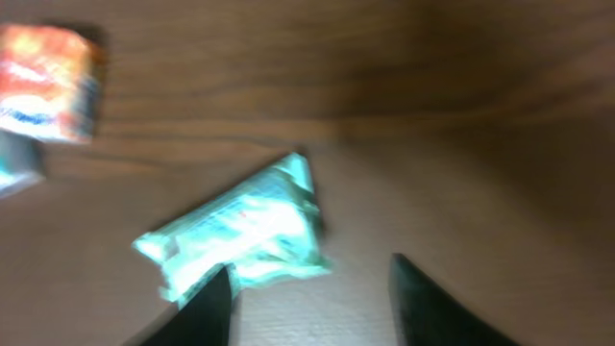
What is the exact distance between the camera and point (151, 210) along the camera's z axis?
0.230 metres

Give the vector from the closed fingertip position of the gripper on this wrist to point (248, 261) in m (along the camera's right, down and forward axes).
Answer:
(-0.035, 0.022, 0.102)

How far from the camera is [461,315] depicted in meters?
0.060

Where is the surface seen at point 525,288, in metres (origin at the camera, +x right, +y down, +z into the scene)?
(0.146, 0.077, 0.204)

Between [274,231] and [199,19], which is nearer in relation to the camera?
[274,231]

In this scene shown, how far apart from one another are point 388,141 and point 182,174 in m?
0.150

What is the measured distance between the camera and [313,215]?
0.214 meters

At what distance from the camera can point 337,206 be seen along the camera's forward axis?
0.714 ft

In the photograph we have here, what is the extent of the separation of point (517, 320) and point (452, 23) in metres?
0.205

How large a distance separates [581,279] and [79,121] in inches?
14.09

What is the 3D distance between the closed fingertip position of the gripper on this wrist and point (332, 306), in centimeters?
13.5

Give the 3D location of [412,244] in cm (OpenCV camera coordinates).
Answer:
(7.4, 5.0, 21.2)

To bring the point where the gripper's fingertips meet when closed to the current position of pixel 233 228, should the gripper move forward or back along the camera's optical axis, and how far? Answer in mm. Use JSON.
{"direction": "forward", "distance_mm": 102}

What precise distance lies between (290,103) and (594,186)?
210 millimetres

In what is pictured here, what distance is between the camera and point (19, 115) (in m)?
0.211

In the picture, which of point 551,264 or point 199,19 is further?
point 199,19

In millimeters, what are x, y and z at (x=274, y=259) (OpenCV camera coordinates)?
(-19, 55, 194)

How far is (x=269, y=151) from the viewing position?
224mm

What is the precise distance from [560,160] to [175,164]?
0.875ft

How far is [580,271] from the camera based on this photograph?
0.661ft

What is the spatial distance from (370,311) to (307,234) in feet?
0.246

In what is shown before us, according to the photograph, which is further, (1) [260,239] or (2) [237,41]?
(2) [237,41]

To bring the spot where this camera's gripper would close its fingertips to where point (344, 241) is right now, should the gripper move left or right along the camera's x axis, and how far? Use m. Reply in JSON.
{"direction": "right", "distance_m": 0.028}

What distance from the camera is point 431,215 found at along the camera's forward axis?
0.212 m

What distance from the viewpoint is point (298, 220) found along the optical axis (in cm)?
19.1
